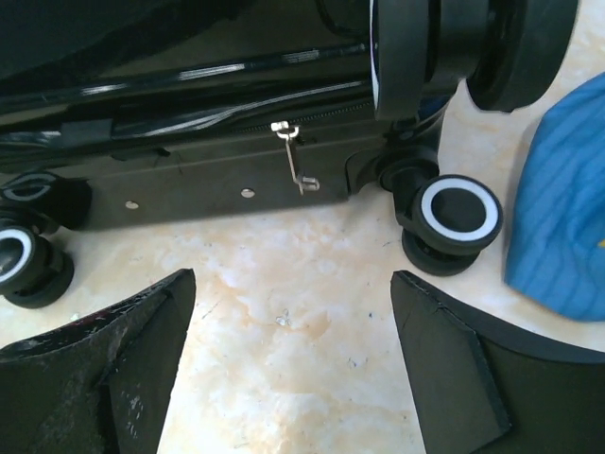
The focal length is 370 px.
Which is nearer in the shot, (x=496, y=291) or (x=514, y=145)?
(x=496, y=291)

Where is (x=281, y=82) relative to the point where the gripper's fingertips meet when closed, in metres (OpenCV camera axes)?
(-0.007, -0.093, 0.034)

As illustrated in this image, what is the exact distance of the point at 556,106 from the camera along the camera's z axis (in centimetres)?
27.2

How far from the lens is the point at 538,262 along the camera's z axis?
0.23m

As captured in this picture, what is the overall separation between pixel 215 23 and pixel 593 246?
0.869 ft

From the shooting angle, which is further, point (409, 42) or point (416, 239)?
point (416, 239)

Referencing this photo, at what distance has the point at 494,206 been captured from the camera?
0.734 feet

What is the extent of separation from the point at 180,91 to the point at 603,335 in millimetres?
285

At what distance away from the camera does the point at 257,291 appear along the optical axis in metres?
0.28

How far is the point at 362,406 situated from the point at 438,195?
0.458 ft

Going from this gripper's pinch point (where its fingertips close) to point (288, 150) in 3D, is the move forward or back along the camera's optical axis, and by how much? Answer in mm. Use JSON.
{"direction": "forward", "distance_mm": 58}

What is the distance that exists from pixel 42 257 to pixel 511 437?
1.049 ft

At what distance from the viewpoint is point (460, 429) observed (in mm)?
89

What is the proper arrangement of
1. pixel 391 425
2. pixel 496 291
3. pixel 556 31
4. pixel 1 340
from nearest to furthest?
1. pixel 556 31
2. pixel 391 425
3. pixel 496 291
4. pixel 1 340

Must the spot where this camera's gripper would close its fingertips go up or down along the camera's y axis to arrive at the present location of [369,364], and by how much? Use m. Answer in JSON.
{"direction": "down", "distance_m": 0.067}

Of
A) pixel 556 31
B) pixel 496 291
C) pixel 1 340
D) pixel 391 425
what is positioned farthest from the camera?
pixel 1 340

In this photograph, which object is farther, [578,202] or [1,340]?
[1,340]

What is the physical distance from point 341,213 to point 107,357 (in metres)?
0.23

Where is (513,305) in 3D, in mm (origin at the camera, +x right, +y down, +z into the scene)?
(139, 49, 242)

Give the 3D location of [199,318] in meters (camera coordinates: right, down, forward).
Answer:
(-0.077, 0.066, 0.276)

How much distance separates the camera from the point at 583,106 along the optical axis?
25.5 centimetres

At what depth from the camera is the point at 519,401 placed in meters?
0.07

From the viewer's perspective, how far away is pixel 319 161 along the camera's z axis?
23.7 centimetres

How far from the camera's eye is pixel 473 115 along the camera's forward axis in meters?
0.32

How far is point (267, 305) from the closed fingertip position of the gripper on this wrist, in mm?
129

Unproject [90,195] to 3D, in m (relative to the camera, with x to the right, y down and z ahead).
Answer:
(-0.153, -0.025, 0.265)

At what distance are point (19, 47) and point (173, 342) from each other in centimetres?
15.3
